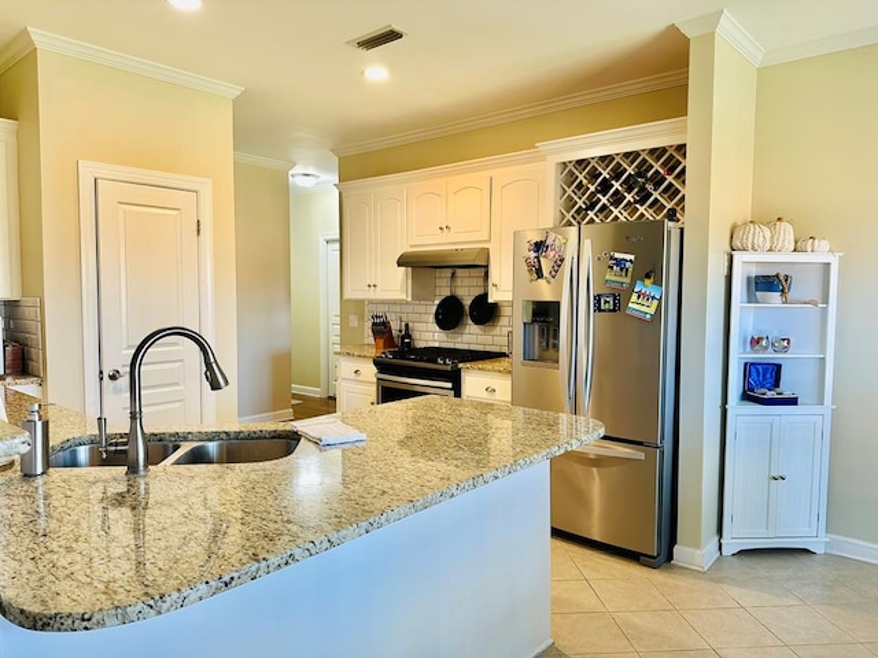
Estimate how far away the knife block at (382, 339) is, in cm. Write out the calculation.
Opposite edges: (374, 324), (379, 354)
Physical size ≈ 25.5 cm
Apparent size = √((379 - 374)² + (354 - 324)²) = 30 px
Focal length ≈ 600 px
Distance from the camera = focal length · physical size / apparent size = 600 · 25.5 / 30 = 510.0 cm
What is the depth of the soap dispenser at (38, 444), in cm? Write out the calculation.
Opposite edges: (35, 402), (35, 477)
Physical size ≈ 18.4 cm
Apparent size = 477 - 402 = 75 px
Distance from the camera = focal length · physical size / apparent size = 600 · 18.4 / 75 = 147.2 cm
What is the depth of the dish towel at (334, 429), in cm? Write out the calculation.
Opposite edges: (291, 422), (366, 439)
Physical size ≈ 23.9 cm
Apparent size = √((366 - 291)² + (439 - 422)²) = 77 px
Distance from the camera = focal length · physical size / apparent size = 600 · 23.9 / 77 = 186.2 cm
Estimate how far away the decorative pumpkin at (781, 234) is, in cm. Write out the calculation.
Opposite edges: (781, 217), (781, 252)
Physical size ≈ 17.6 cm
Apparent size = 252 - 217 = 35 px
Distance from the camera = focal length · physical size / apparent size = 600 · 17.6 / 35 = 301.7 cm
